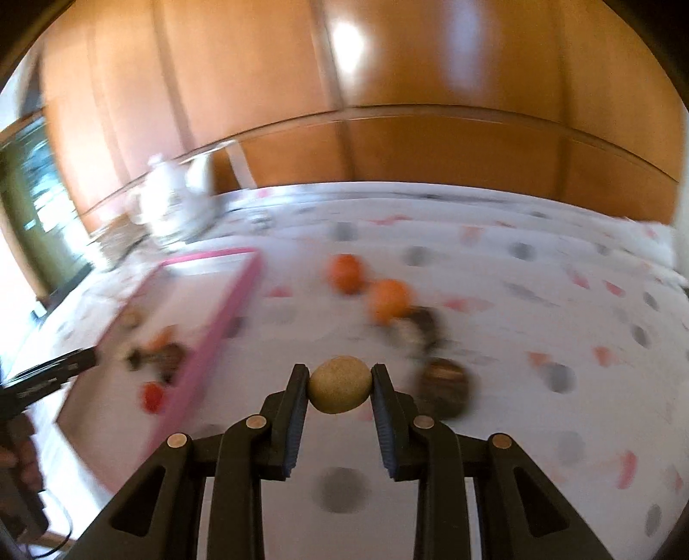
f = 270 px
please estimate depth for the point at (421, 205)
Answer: The image puts the point at (421, 205) at a depth of 14.4 inches.
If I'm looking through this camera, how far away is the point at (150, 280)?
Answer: In camera coordinates, the point at (150, 280) has a depth of 12.4 inches.
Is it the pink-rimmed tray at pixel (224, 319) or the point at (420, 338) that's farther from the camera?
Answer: Ranking the pink-rimmed tray at pixel (224, 319) and the point at (420, 338) by depth, the farther comes out as the pink-rimmed tray at pixel (224, 319).
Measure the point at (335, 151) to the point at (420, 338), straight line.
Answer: The Euclidean distance from the point at (335, 151) to the point at (420, 338) measures 14.7 inches.
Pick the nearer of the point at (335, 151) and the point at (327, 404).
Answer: Between the point at (335, 151) and the point at (327, 404), the one more in the foreground is the point at (327, 404).
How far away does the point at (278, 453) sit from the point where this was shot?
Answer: Along the camera's viewing axis, the point at (278, 453) is 2.6 inches out.
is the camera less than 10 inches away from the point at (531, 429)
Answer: yep
